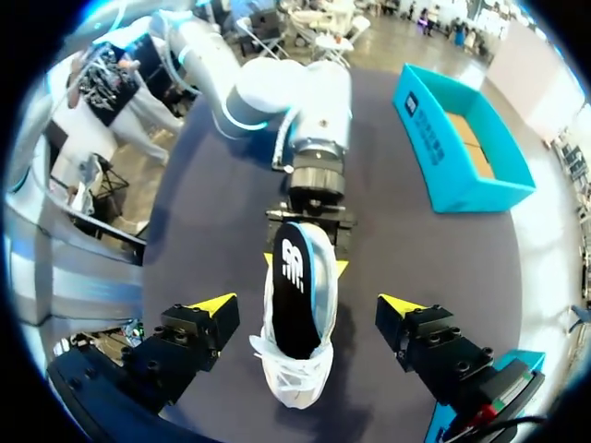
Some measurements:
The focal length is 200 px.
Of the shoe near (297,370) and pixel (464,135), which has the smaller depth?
shoe near (297,370)
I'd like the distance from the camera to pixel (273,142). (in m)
0.402
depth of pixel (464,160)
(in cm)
22.4
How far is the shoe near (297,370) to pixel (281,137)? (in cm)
32.2
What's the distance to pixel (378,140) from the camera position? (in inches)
15.7
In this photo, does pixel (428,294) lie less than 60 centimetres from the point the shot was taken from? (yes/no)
yes
